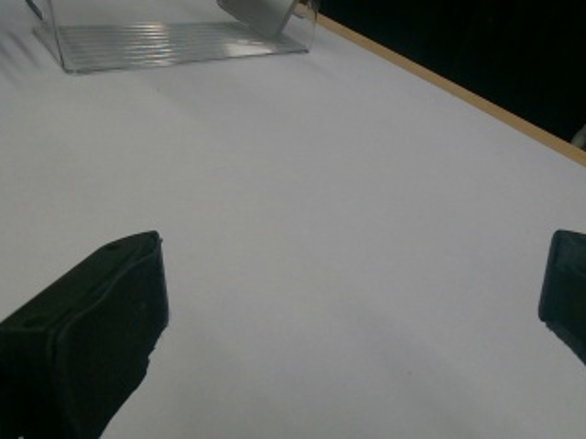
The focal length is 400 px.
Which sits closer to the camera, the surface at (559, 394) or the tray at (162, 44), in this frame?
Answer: The surface at (559, 394).
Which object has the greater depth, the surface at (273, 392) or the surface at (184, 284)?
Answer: The surface at (184, 284).
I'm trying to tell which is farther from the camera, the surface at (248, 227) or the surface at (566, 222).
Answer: The surface at (566, 222).
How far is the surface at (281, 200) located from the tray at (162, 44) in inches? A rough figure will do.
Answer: 9 in.
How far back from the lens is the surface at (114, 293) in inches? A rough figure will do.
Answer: 3 in.
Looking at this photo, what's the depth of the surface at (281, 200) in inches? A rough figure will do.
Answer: 10 in.
